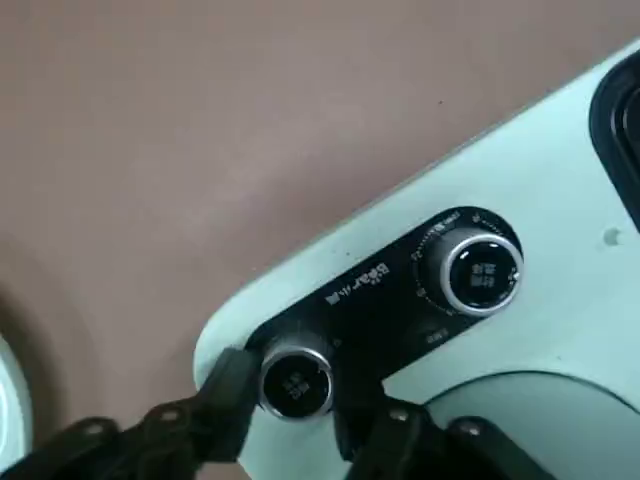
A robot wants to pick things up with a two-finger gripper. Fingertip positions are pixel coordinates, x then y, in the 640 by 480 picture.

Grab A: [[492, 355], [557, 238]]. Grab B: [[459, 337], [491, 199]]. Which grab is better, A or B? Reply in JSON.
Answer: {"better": "B", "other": "misses"}

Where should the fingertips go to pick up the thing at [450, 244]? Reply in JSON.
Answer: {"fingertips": [[433, 329], [494, 207]]}

